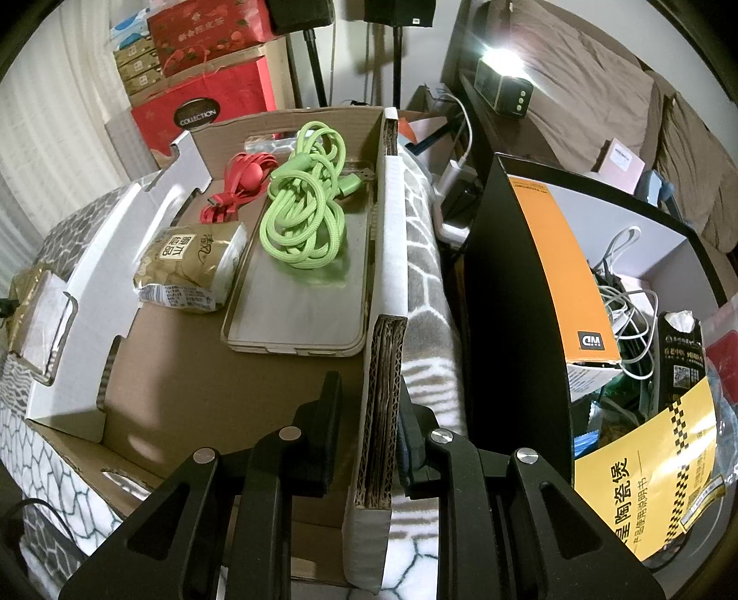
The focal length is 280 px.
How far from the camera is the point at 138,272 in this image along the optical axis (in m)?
0.142

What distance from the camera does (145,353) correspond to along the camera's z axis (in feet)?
0.452

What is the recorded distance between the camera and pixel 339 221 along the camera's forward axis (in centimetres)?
15.3

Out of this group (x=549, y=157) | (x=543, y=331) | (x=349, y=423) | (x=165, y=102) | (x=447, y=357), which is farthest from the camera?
(x=165, y=102)

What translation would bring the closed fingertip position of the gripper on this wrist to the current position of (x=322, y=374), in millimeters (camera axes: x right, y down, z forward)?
(-20, -5, 3)

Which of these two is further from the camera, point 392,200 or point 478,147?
point 478,147

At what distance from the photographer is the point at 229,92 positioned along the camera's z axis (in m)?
0.404

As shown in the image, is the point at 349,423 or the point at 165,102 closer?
the point at 349,423

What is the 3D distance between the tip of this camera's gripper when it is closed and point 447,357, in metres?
0.046

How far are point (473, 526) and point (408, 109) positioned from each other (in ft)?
3.670

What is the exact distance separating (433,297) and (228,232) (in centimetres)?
12.7

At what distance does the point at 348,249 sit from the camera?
16.9 centimetres

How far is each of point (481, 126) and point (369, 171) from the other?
0.324 metres

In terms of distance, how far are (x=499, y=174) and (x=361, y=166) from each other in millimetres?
108

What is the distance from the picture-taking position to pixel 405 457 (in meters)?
0.072

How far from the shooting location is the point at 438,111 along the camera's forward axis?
57.5 centimetres

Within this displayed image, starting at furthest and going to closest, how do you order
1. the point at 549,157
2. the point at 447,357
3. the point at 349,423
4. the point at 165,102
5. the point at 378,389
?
1. the point at 165,102
2. the point at 549,157
3. the point at 447,357
4. the point at 349,423
5. the point at 378,389

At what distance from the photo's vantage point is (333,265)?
16.4 centimetres

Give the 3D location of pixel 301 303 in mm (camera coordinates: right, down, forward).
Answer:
(-33, -3, 152)

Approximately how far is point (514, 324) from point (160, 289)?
200 millimetres

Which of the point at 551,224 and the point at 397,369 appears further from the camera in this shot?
the point at 551,224

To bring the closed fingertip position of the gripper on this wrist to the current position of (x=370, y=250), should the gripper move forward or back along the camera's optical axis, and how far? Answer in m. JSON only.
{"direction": "forward", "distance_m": 0.038}

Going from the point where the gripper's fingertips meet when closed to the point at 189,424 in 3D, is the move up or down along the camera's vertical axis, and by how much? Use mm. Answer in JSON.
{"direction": "down", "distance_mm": 24}

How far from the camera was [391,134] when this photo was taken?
0.493 ft

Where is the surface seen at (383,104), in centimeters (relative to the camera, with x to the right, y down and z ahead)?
(7.7, -74.0, 83.7)

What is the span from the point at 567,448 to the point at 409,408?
59mm

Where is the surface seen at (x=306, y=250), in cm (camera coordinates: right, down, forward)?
(-3.0, -3.1, 14.9)
